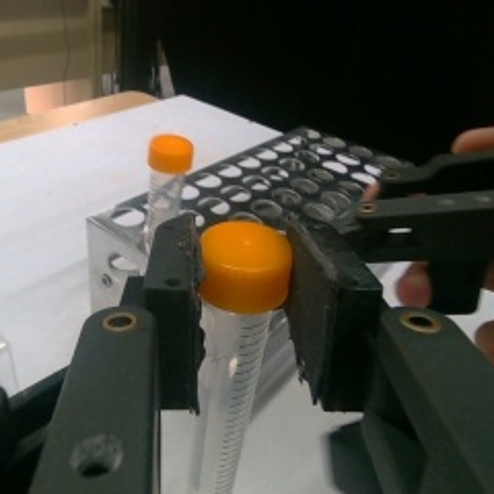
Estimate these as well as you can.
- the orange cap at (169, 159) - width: 2.0 centimetres
